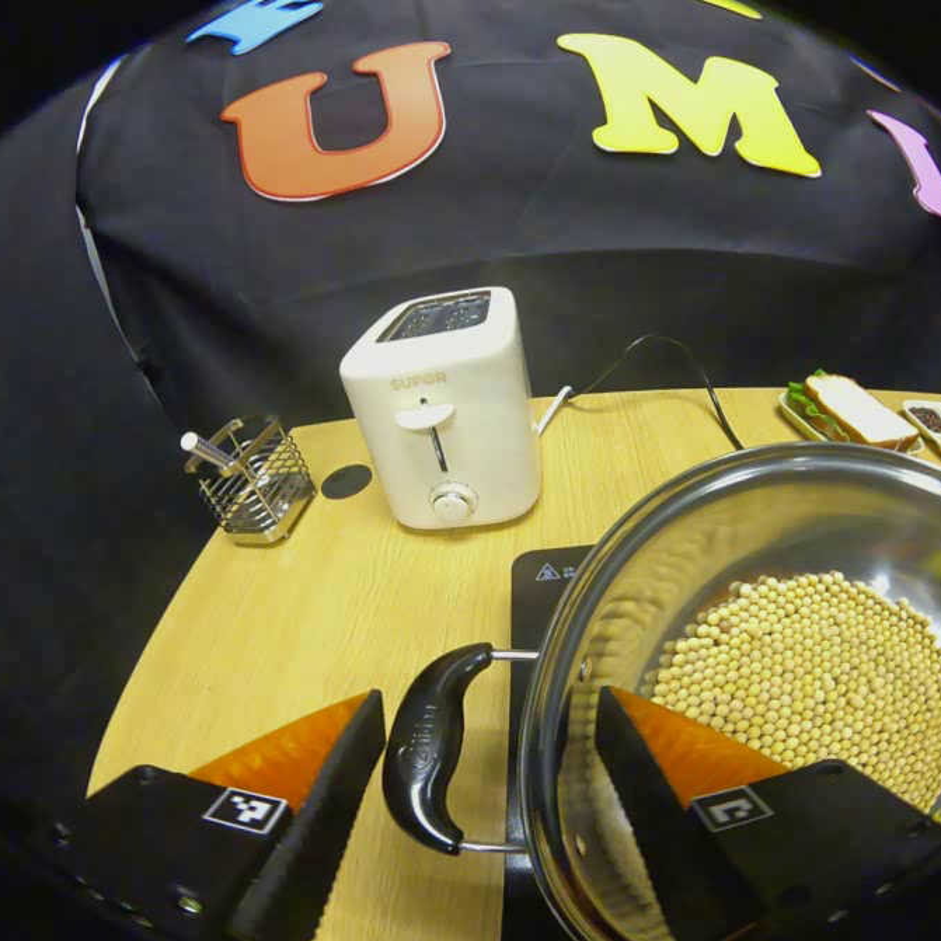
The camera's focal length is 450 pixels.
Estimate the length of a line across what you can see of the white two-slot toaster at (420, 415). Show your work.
True size: about 11.1 cm
Endpoints: (359, 425), (529, 398)
Size in the image = sqrt((529 - 359)^2 + (425 - 398)^2) = 172 px
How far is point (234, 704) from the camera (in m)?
0.229
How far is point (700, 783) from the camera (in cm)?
7.9
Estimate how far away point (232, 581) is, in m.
0.324
